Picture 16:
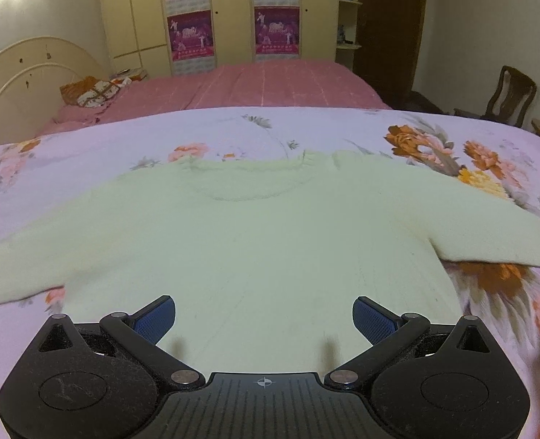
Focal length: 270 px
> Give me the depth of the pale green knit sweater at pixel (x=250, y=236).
10.0 inches
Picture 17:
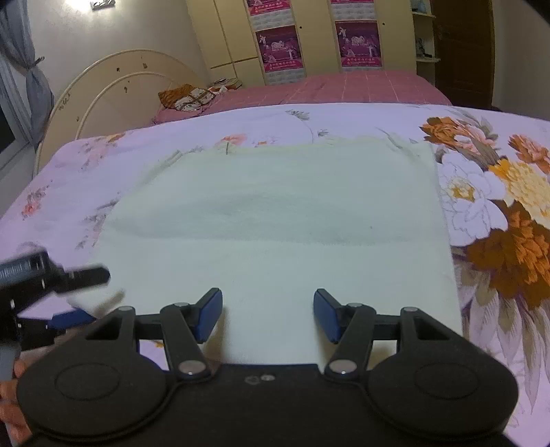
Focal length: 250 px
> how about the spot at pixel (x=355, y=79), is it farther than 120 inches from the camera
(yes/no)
no
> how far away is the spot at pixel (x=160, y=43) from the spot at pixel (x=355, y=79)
62.7 inches
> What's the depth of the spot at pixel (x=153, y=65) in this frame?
60.0 inches
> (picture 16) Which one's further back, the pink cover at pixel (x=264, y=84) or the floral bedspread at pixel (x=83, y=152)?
the pink cover
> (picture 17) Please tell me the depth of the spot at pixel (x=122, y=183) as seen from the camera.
16.1 inches
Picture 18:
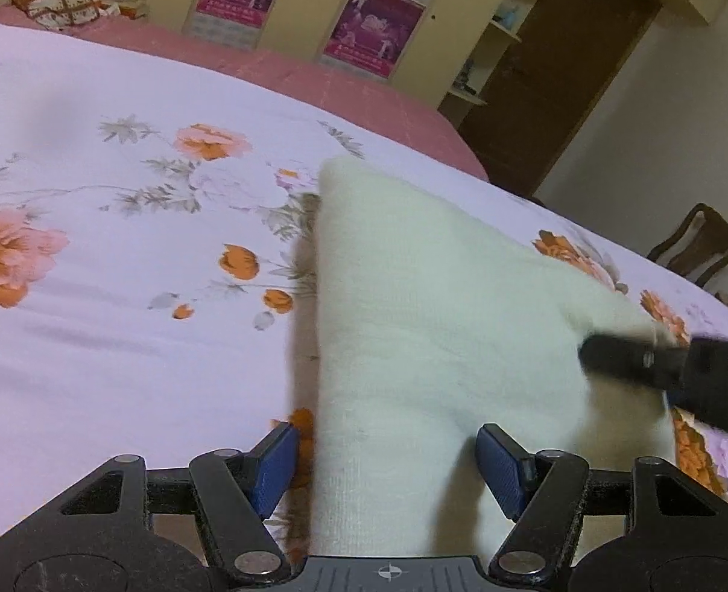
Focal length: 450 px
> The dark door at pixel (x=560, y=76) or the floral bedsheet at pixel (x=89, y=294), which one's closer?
the floral bedsheet
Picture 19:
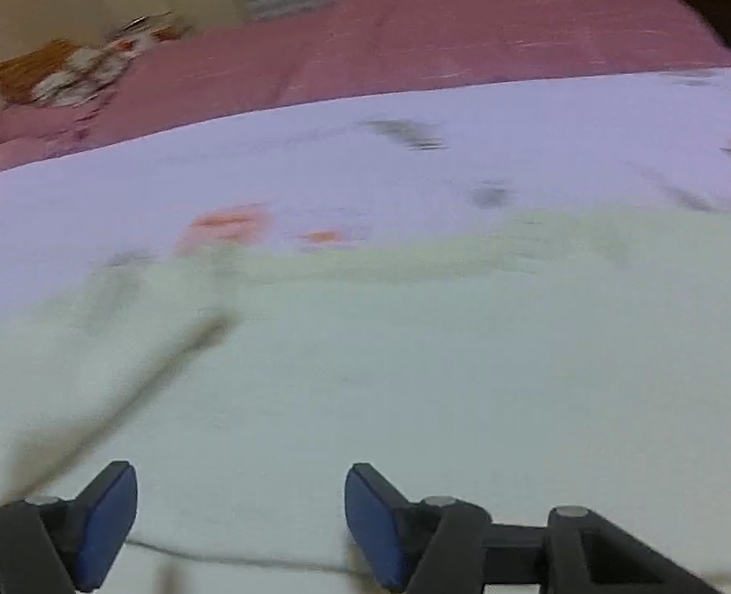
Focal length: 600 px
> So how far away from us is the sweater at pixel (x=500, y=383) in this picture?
8.6 inches
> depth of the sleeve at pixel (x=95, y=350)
11.1 inches
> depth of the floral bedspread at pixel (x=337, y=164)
14.8 inches
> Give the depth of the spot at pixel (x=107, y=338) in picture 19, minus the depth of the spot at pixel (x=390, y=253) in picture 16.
2.2 inches
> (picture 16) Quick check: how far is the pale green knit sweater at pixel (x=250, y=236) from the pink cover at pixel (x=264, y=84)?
50.9 inches
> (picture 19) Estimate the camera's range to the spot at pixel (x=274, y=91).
51.3 inches
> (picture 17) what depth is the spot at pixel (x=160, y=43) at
61.9 inches
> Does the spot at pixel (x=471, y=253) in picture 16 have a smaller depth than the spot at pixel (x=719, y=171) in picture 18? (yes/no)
yes
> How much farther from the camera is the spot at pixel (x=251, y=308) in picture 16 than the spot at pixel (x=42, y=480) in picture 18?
4.2 inches
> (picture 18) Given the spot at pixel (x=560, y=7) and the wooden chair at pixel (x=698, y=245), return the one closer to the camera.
the wooden chair at pixel (x=698, y=245)
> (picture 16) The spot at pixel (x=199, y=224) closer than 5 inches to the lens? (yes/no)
no
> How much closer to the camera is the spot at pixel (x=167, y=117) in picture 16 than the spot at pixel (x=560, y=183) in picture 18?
108.5 inches
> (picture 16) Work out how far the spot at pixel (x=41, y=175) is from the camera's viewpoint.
13.8 inches
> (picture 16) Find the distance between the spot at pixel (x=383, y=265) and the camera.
8.9 inches
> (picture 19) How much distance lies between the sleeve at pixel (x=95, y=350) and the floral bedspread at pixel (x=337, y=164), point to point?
7.3 inches
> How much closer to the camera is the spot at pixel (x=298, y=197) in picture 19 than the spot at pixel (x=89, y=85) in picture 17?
28.0 inches
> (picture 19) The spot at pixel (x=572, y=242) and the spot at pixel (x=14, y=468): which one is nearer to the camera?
the spot at pixel (x=14, y=468)
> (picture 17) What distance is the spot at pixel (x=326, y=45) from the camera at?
73.1 inches
